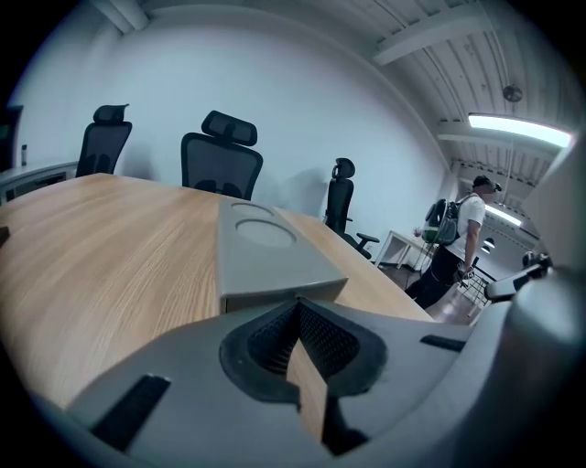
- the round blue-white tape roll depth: Not found.
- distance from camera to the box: 132 mm.
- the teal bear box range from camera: Not visible.
